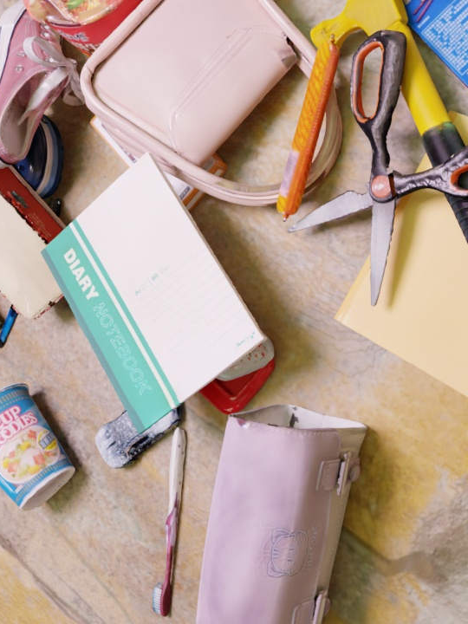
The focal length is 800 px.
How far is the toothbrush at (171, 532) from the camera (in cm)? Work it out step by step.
Edges: (180, 425), (159, 615)
Real span across the view ≈ 19.0 cm
Apparent span = √((180 − 159)² + (615 − 425)²) = 191 px
Distance from the camera = focal length × real span / apparent span = 800 × 19.0 / 191 = 79.6 cm
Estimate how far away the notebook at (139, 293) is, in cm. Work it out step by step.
Edges: (89, 204), (203, 389)
Real span across the view ≈ 19.5 cm
Apparent span = √((203 − 89)² + (389 − 204)²) = 217 px
Distance from the camera = focal length × real span / apparent span = 800 × 19.5 / 217 = 71.9 cm
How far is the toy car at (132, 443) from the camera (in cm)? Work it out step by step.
Edges: (103, 460), (183, 407)
Real span across the view ≈ 9.7 cm
Apparent span = √((183 − 103)² + (460 − 407)²) = 96 px
Distance from the camera = focal length × real span / apparent span = 800 × 9.7 / 96 = 80.8 cm
